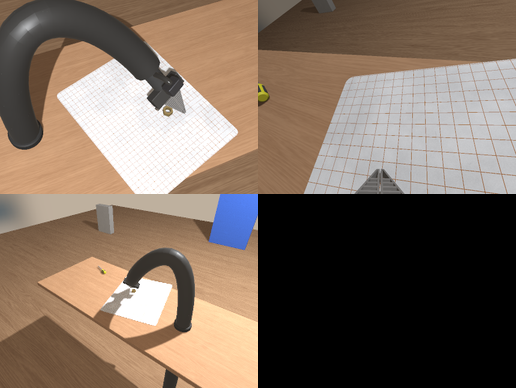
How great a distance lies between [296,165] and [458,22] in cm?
176.1

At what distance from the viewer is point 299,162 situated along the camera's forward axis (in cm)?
17.3

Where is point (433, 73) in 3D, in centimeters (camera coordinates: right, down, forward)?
(6.3, -3.2, 20.1)

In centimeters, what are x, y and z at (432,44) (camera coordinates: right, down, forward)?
(42.6, -50.3, 140.1)

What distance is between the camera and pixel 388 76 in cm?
21.9

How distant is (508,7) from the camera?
1.428 m

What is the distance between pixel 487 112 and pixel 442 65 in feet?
0.276

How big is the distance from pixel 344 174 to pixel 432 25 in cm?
174.1

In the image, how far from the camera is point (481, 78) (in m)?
0.178

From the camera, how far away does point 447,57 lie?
4.093 feet

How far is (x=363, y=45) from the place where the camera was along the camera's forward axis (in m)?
1.721

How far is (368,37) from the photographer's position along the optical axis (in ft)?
5.867

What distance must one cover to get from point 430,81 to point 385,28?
6.006 ft

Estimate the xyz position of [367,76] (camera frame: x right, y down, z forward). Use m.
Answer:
(-0.031, -0.033, 0.232)

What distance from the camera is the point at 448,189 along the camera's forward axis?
123 mm

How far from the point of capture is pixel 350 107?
0.202 m

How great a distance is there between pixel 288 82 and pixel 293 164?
0.181 meters
